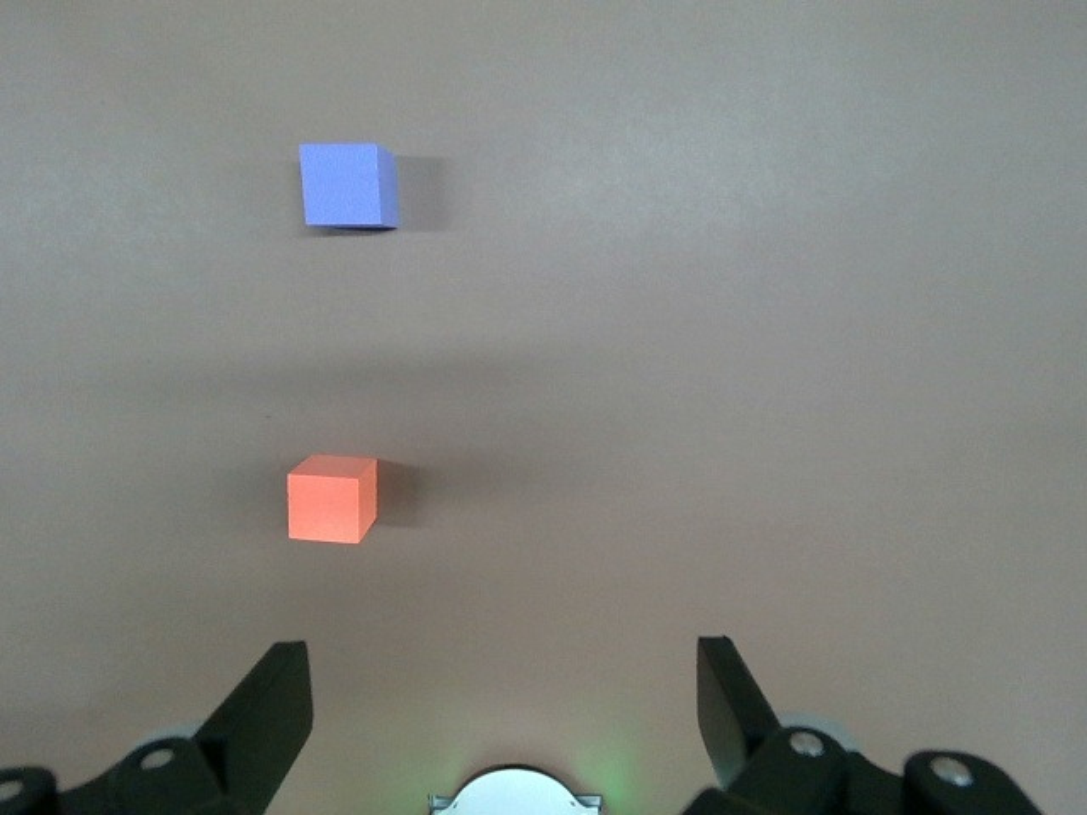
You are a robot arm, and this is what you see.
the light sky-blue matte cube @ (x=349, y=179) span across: 7.3 cm.
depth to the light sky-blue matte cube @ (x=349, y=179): 50.3 cm.
